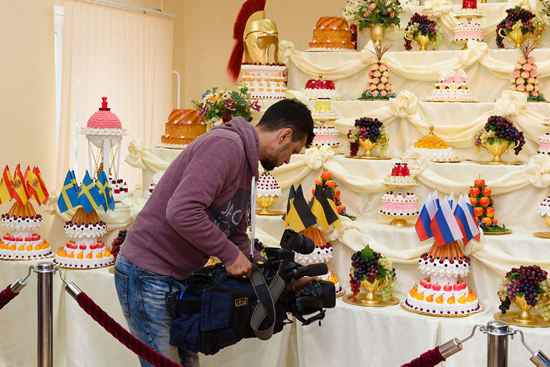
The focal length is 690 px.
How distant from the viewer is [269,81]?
4.87m

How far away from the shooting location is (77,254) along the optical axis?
4.12m

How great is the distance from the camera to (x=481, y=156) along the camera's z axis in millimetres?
4295

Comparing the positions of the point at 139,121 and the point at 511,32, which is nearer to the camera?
the point at 511,32

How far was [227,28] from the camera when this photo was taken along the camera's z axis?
774 centimetres

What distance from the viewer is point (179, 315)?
221 cm

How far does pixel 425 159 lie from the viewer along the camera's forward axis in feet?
13.1

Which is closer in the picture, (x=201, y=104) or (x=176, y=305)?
(x=176, y=305)

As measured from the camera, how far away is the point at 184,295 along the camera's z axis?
7.37 feet

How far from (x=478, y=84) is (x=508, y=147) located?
2.57 feet

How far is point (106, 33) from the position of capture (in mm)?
6696

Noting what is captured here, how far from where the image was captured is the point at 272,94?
4.87 metres

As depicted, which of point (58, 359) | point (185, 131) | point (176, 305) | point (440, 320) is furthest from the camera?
point (185, 131)

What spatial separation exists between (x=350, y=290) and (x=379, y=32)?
82.4 inches

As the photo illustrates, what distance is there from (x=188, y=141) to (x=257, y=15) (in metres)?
1.01

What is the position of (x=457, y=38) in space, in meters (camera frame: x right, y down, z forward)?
(1.28, -1.02, 4.87)

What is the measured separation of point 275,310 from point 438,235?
1.30 metres

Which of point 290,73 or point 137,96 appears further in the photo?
point 137,96

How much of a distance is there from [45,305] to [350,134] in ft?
7.80

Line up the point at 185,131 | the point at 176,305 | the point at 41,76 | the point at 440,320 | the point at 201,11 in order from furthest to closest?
the point at 201,11, the point at 41,76, the point at 185,131, the point at 440,320, the point at 176,305

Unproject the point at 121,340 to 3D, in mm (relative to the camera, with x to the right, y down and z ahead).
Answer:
(-514, 526, 2318)

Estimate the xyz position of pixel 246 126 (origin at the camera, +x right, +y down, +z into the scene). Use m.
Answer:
(-0.09, -0.19, 2.29)

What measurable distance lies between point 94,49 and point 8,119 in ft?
3.87
